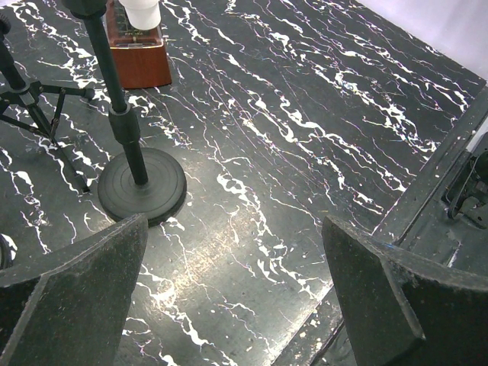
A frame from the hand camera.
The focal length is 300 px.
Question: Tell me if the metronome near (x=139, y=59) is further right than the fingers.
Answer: no

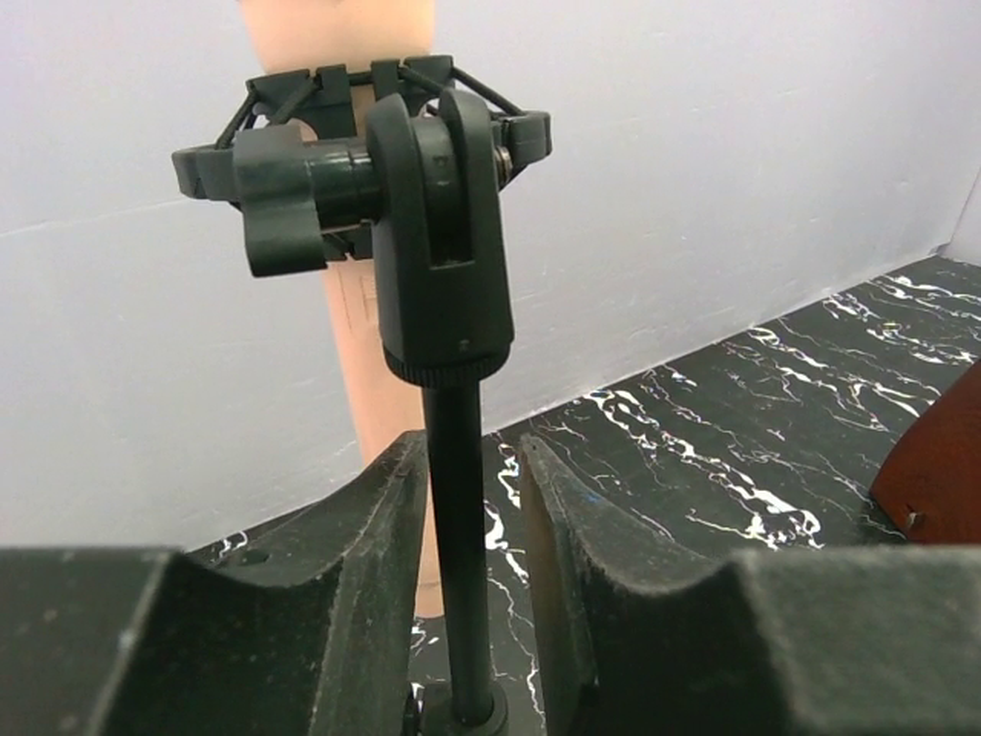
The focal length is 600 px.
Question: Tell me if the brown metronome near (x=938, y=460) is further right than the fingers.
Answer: yes

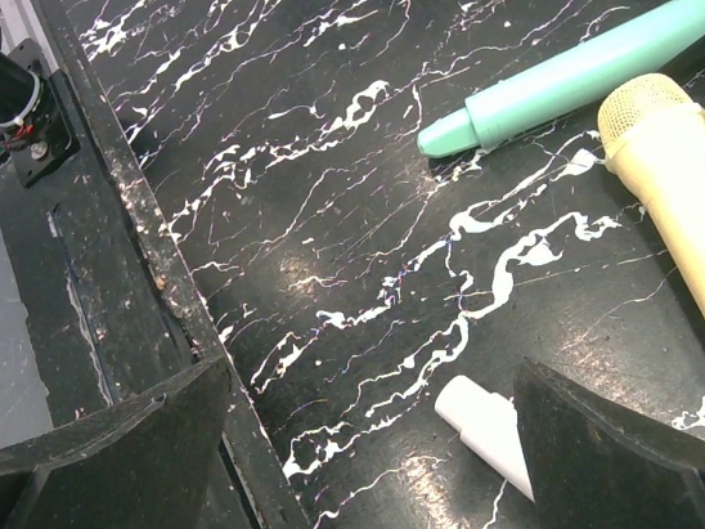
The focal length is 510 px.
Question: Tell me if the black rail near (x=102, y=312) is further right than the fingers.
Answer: no

